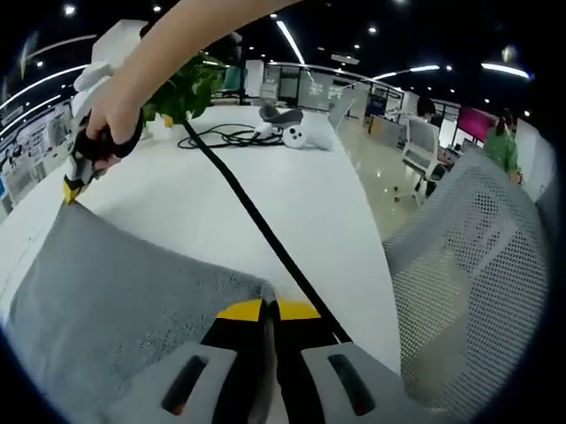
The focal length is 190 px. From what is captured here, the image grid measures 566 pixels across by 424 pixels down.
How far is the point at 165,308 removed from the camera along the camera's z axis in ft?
0.36

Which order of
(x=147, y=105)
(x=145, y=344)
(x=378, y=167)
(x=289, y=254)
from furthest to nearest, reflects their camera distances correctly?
(x=378, y=167) > (x=147, y=105) > (x=289, y=254) > (x=145, y=344)

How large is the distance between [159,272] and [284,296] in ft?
0.36

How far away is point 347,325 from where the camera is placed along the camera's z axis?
0.420 ft

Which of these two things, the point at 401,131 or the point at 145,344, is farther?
the point at 401,131

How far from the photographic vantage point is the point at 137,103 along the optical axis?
0.11m

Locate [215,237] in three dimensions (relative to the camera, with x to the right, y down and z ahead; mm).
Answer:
(-67, 24, 196)

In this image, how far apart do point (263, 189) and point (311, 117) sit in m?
1.02

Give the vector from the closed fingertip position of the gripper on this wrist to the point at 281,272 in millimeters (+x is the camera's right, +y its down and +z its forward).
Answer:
(7, 3, 45)

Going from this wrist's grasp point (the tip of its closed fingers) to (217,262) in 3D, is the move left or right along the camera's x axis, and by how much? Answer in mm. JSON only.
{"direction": "left", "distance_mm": 54}

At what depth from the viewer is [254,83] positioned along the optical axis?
511.6 centimetres

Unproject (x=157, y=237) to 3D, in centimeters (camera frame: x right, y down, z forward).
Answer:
(-13.6, 2.5, 18.3)

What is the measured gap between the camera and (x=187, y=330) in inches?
3.90

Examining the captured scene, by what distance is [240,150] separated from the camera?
0.42 metres

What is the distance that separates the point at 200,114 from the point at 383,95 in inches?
270.35

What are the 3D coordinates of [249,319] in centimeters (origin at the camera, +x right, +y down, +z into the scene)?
(-1.4, 5.3, 8.5)

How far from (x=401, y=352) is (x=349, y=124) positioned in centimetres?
678.8

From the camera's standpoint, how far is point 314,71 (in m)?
4.75

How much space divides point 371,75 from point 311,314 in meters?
7.24

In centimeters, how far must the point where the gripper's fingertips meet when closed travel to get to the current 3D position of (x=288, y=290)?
3.5

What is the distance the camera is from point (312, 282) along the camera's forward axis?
0.534 feet

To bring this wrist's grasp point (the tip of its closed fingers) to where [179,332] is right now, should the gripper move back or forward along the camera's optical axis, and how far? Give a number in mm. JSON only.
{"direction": "back", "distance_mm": 28}

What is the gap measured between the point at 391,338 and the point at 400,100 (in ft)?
24.43

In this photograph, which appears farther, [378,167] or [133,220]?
[378,167]

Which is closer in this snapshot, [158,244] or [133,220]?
[158,244]

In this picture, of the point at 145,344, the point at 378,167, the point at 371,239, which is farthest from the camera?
the point at 378,167

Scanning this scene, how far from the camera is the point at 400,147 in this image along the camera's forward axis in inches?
184.77
